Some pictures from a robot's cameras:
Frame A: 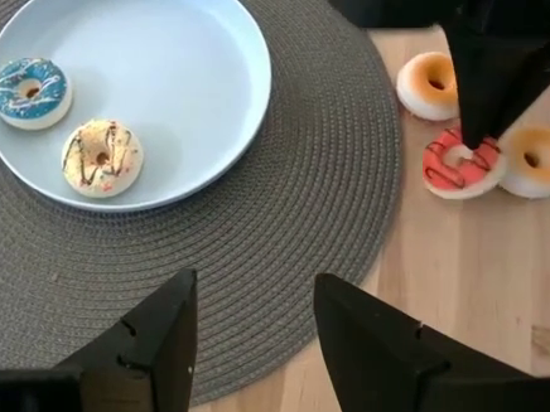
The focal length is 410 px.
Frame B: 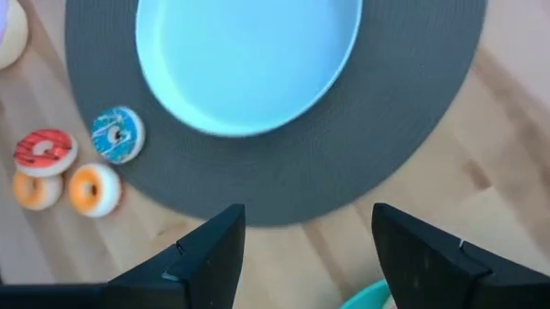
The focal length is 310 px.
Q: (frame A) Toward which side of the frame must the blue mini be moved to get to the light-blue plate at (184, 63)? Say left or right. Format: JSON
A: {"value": "right"}
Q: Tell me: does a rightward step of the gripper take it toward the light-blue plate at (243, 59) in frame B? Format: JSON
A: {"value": false}
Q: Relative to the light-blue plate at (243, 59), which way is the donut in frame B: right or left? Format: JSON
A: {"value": "left"}
